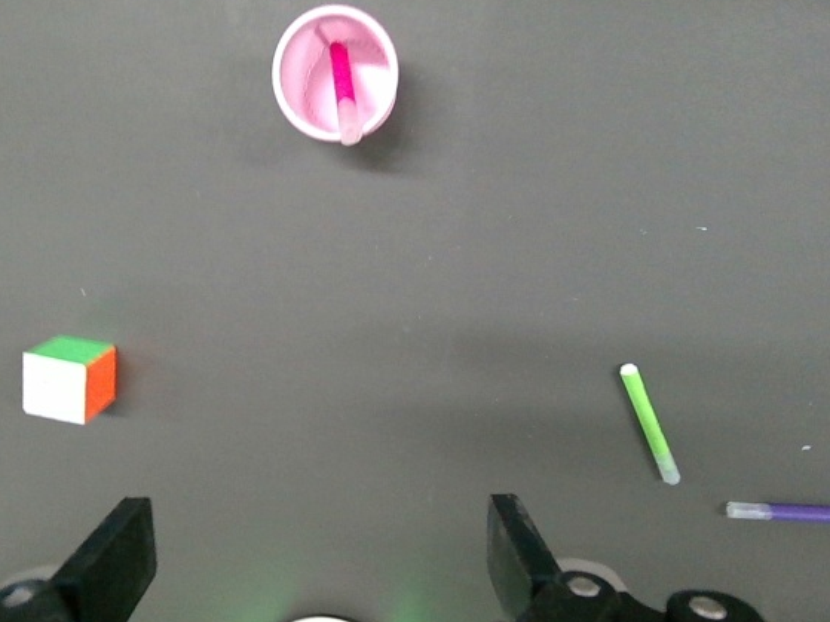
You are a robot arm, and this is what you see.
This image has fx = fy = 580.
**Question:** Do I correct left or right to get aligned with the pink cup at (311, 82)?
**Answer:** left

**Question:** Looking through the gripper camera, what's the vertical distance between the gripper's aim line and the pink cup at (311, 82) (inches)? Positive means down.
**Answer:** -9.2

**Question:** Teleop check — nudging the hand 7 inches forward, would it still be short of the pink cup at (311, 82)? Write 1 for yes and 0 for no.
**Answer:** 1

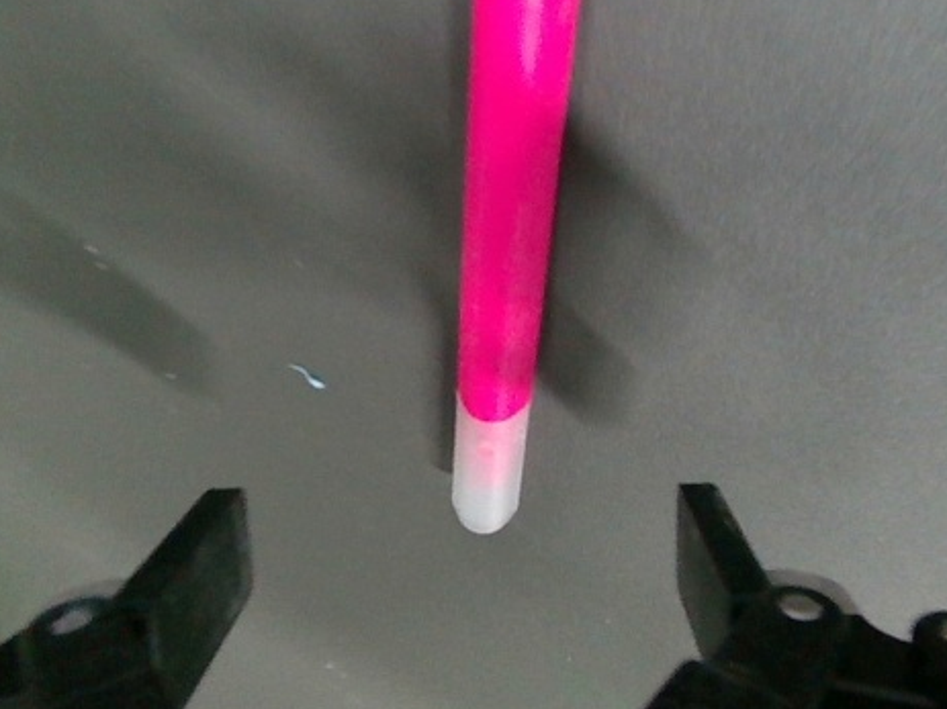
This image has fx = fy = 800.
**Question:** Do I correct left or right to get aligned with the magenta-pink marker?
**Answer:** right

**Question:** Looking through the gripper camera, what's the vertical distance between the gripper's aim line and the magenta-pink marker (inches)? Count down as positive.
**Answer:** -2.9

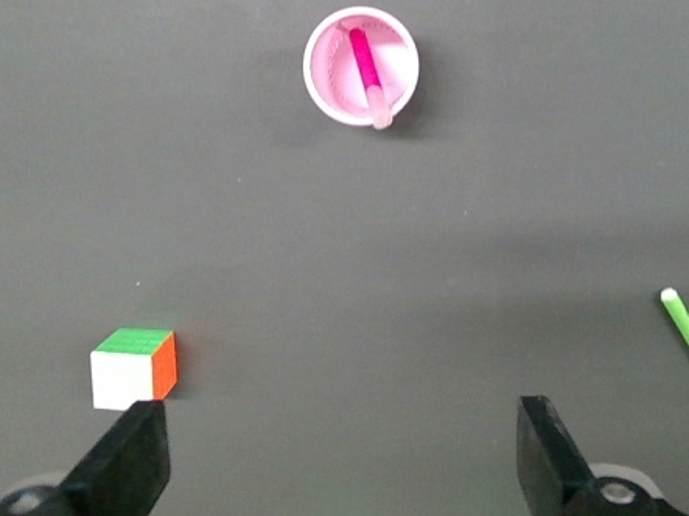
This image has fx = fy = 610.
**Question:** Looking through the gripper camera, what's the vertical distance between the gripper's aim line and the marker at (366, 76) (inches)? Count down as positive.
**Answer:** -5.5

